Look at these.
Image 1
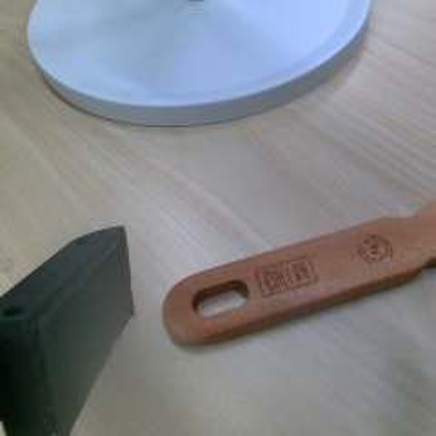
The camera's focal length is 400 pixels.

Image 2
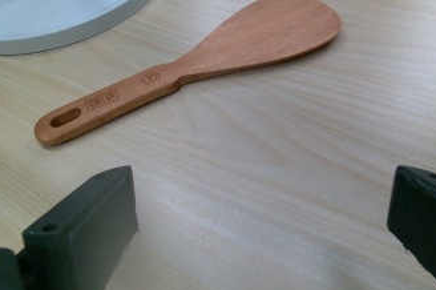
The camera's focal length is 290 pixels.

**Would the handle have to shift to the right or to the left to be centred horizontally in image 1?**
left

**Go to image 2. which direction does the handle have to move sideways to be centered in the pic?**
right

